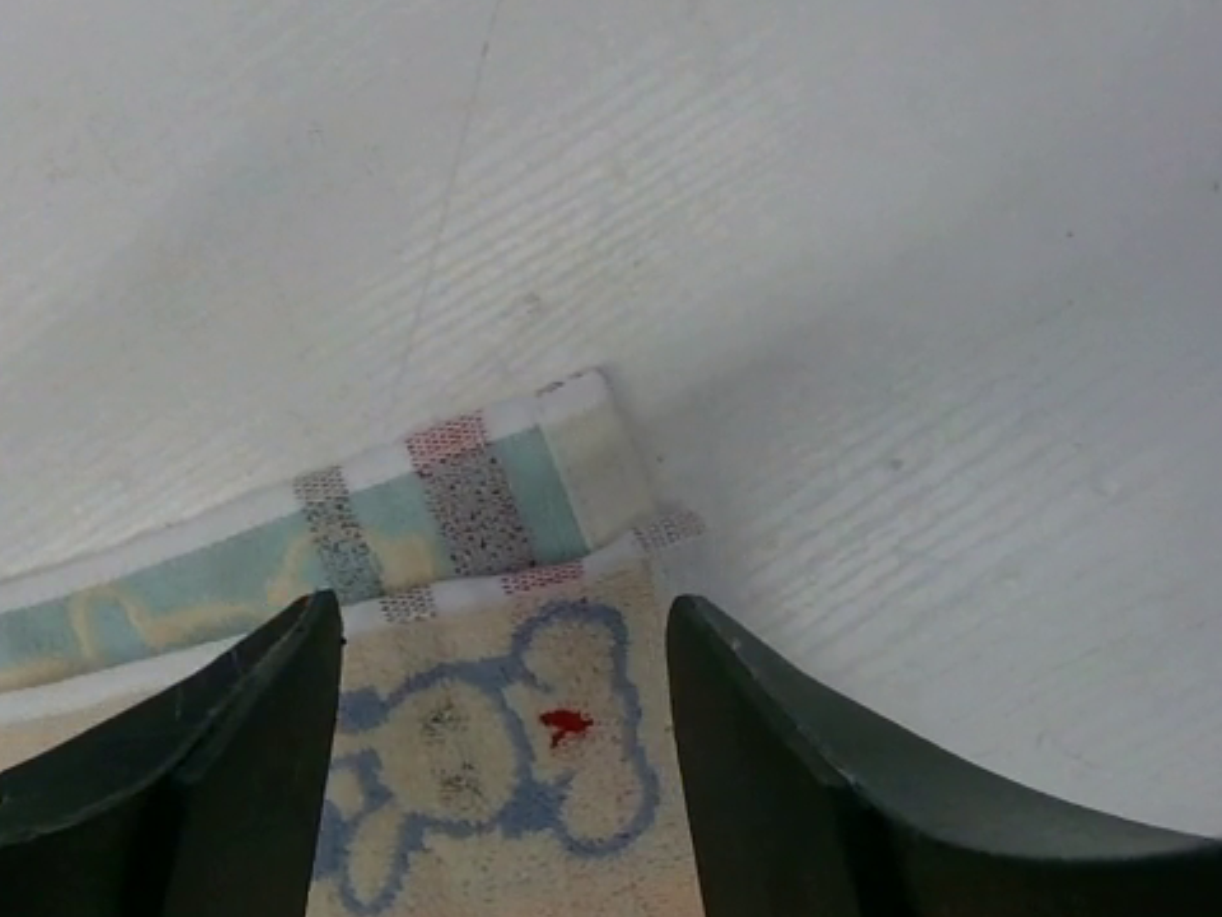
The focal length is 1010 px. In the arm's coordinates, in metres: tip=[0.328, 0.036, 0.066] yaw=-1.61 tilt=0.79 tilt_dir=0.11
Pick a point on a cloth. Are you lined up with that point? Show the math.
Cloth: at (510, 485)
Where the gripper would land if it went straight down: (547, 561)
Gap right in the picture ≈ -0.008 m
Gap up in the picture ≈ 0.016 m
Picture right, in the arm's axes = (cos(yaw), sin(yaw)) = (cos(-1.61), sin(-1.61)) = (-0.039, -0.999)
Picture up, in the arm's axes = (-sin(yaw), cos(yaw)) = (0.999, -0.039)
Move = gap right · picture right + gap up · picture up = -0.008 · (-0.039, -0.999) + 0.016 · (0.999, -0.039) = (0.016, 0.007) m
Goal = tip + move = (0.328, 0.036) + (0.016, 0.007) = (0.344, 0.043) m
Distance to move = √(0.016² + 0.007²) = 0.017 m
Lined up (within 0.02 m)? 0.017 < 0.02, so yes
